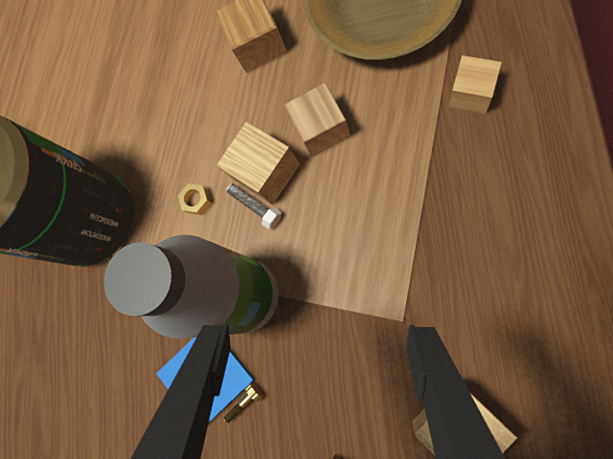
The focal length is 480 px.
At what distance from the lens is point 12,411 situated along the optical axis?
0.342 metres

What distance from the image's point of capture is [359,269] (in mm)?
311

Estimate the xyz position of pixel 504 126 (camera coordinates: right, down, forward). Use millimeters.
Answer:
(129, -67, 312)

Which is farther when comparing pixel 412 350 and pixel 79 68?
pixel 79 68

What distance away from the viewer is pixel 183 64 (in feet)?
1.200

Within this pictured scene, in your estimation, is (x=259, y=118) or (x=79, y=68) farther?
(x=79, y=68)

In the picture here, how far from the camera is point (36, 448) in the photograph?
0.334 meters

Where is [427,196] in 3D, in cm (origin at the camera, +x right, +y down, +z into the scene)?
(7.9, -2.2, 31.3)

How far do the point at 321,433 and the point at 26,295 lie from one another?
239 mm

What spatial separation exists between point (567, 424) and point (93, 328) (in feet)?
1.021

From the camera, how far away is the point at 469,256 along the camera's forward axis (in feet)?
0.988

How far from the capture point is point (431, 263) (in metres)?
0.305

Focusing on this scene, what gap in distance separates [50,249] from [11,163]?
0.208ft

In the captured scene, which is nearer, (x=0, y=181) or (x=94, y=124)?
(x=0, y=181)

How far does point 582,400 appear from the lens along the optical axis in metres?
0.275

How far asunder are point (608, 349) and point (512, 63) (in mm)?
188

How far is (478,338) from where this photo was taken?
29.1 centimetres

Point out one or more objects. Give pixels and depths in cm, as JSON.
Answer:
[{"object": "can", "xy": [57, 202], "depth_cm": 27.1}, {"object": "nut", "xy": [188, 195], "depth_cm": 33.9}, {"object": "bottle", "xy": [191, 287], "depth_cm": 21.0}, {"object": "block", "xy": [318, 120], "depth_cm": 30.4}, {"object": "bolt", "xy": [250, 396], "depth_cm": 30.0}]
